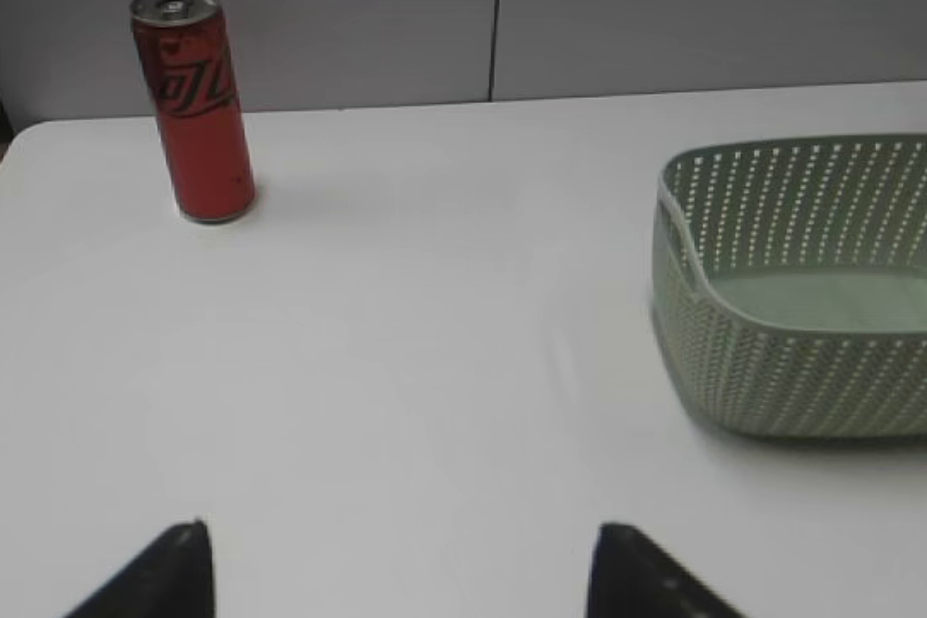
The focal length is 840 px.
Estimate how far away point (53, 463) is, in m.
0.436
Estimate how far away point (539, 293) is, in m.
0.534
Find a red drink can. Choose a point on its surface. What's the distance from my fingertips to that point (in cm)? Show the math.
Where the fingertips would meet: pixel (400, 592), depth ~ 12.0 cm
Red drink can: pixel (195, 105), depth ~ 51.7 cm
Ahead = object depth - fingertip depth = 51.7 - 12.0 = 39.7 cm
Right of the fingertips ~ -11.8 cm
Down from the fingertips ~ -19.2 cm
Distance = sqrt(ahead**2 + right**2 + down**2) = sqrt(39.7**2 + (-11.8)**2 + (-19.2)**2) = 45.7 cm
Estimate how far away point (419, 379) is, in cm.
48.1
